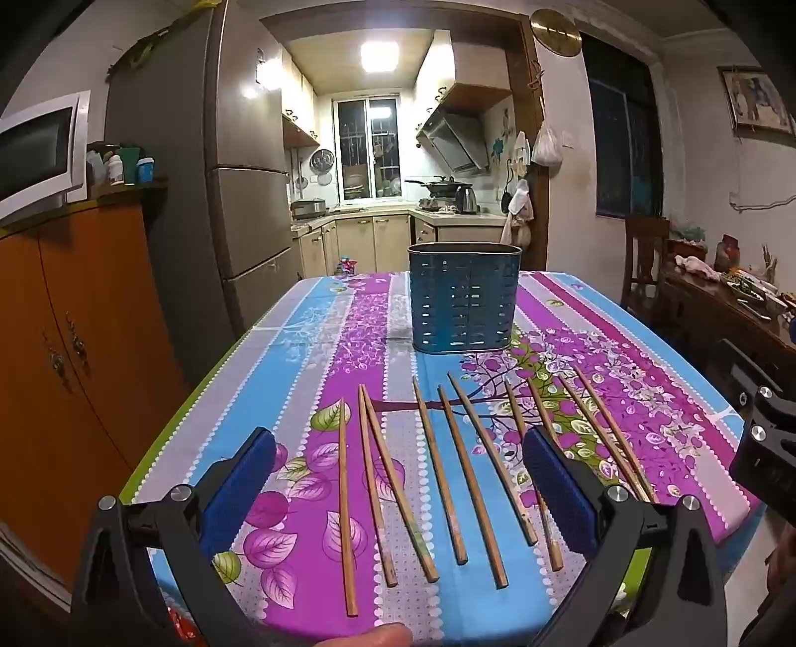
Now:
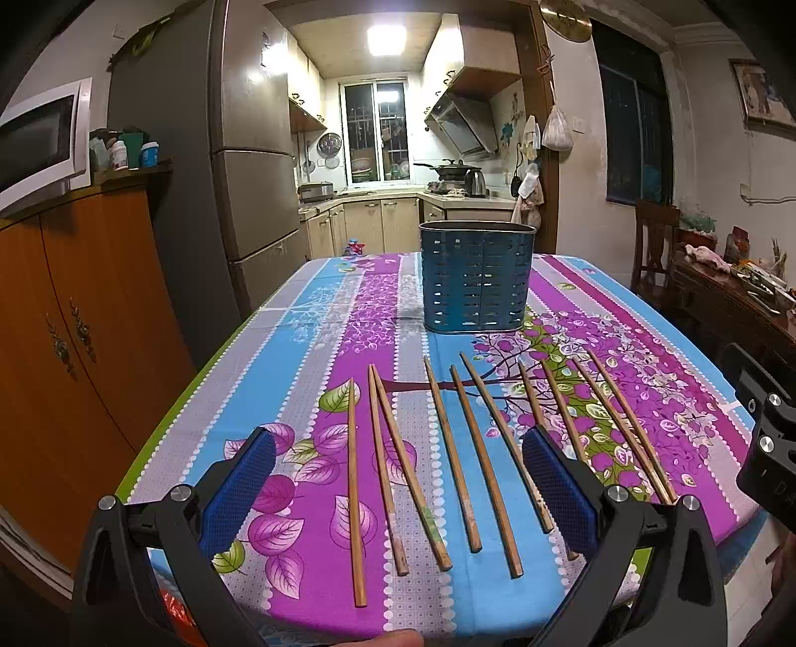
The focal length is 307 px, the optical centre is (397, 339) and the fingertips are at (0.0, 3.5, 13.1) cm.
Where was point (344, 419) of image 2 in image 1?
[334, 438]
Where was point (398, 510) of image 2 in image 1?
[387, 525]
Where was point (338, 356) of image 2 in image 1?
[329, 376]
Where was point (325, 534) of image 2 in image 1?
[317, 547]
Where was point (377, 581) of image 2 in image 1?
[368, 592]
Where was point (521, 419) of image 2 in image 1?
[507, 436]
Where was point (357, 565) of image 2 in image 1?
[348, 577]
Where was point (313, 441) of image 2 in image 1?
[305, 459]
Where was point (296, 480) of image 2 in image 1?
[289, 496]
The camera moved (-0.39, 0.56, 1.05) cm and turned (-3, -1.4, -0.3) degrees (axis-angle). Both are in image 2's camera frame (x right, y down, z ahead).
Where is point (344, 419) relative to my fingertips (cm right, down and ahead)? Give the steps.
In image 1: (334, 438)
Lens distortion: small
Without the rotation = (334, 438) rotated by (3, 1.4, 0.3) degrees = (342, 420)
Parallax in x = 342 - 344 = -2 px, too small to triangulate
Depth ≈ 27.7 cm
Right of the camera ≈ -5.0 cm
Down from the camera ≈ 7.5 cm
Offset = (right, down, depth) - fingertips = (-5.0, 7.5, 27.7) - (0.0, 3.5, 13.1) = (-5.0, 4.0, 14.6) cm
Would closing now pinch that exact spot? no
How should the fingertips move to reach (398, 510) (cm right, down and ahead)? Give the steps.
In image 1: (387, 525)
Lens distortion: too large to triangulate
Depth ≈ 19.3 cm
Right of the camera ≈ 0.1 cm
Down from the camera ≈ 12.1 cm
Offset = (right, down, depth) - fingertips = (0.1, 12.1, 19.3) - (0.0, 3.5, 13.1) = (0.1, 8.6, 6.2) cm
Would closing now pinch that exact spot? no
